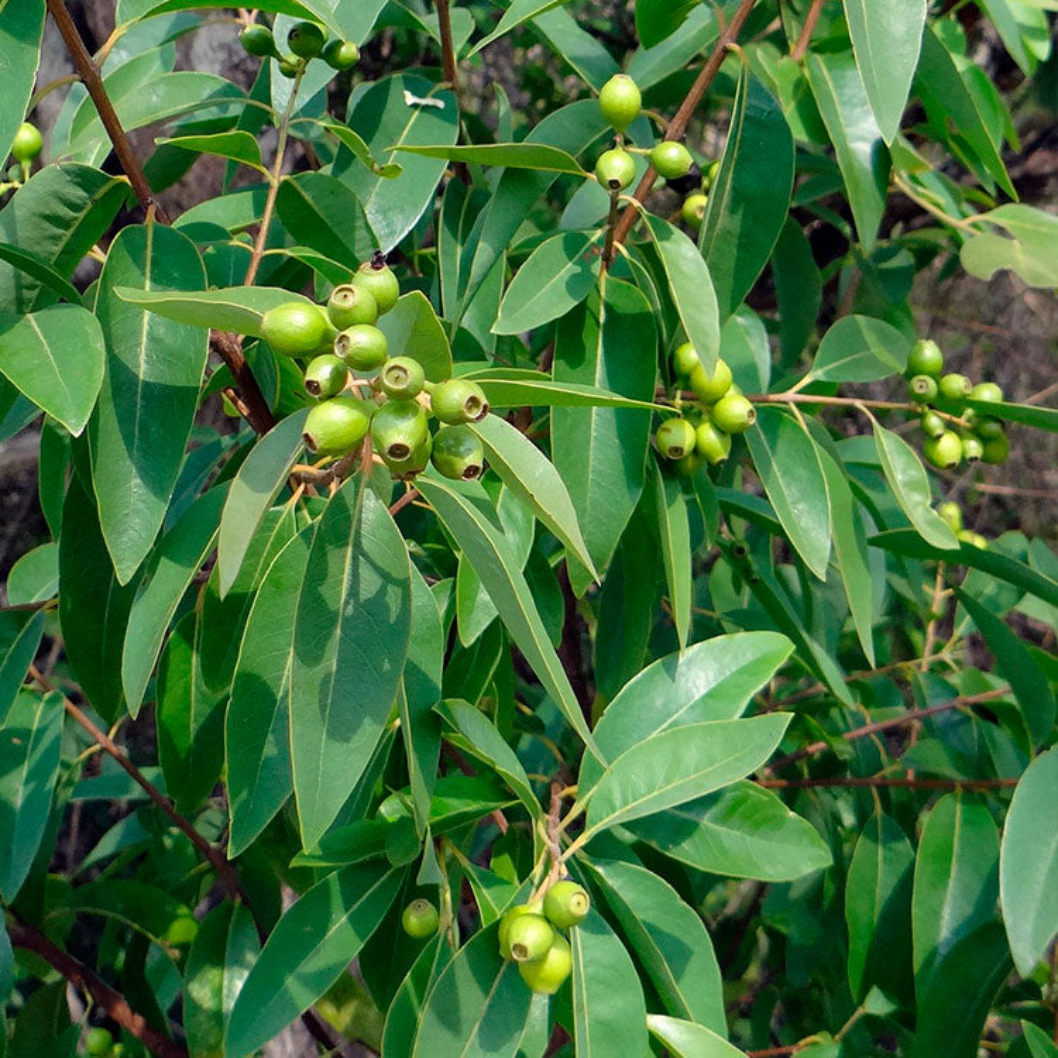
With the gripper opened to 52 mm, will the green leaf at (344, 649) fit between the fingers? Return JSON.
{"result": true}
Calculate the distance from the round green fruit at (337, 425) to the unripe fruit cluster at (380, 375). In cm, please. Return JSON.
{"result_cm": 1.3}
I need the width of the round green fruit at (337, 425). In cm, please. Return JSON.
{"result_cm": 1.1}
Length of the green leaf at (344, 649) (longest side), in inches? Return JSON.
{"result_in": 3.0}
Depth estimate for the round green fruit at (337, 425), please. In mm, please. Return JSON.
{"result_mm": 327}
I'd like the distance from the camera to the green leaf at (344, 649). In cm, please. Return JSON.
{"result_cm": 36.4}
